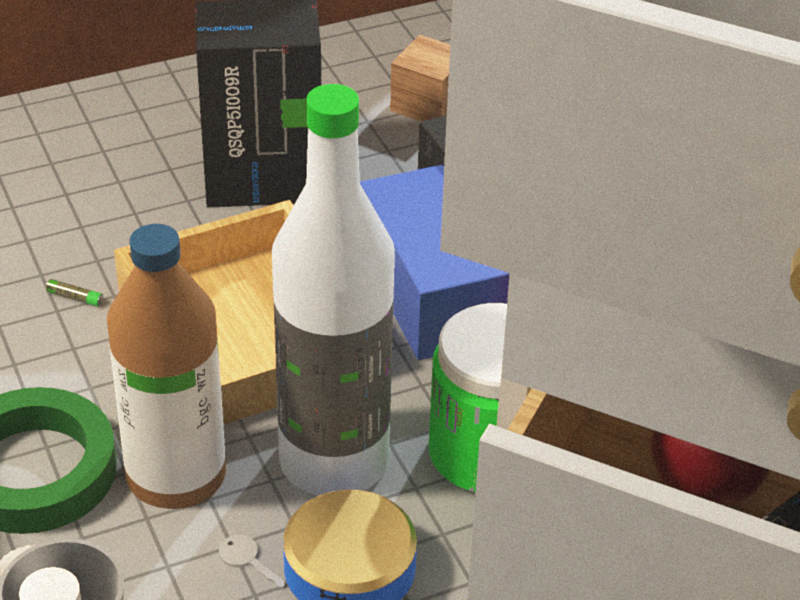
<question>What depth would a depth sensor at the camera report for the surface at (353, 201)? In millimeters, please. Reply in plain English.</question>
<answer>I'd estimate 1046 mm.</answer>
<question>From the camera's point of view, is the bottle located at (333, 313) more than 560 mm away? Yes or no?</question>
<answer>yes</answer>
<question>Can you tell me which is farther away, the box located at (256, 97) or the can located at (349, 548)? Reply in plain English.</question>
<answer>The box sits farther back.</answer>
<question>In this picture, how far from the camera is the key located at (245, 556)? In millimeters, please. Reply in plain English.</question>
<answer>It's about 1141 mm away.</answer>
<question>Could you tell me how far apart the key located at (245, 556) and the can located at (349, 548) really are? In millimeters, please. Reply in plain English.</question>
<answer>Around 77 mm, point to point.</answer>
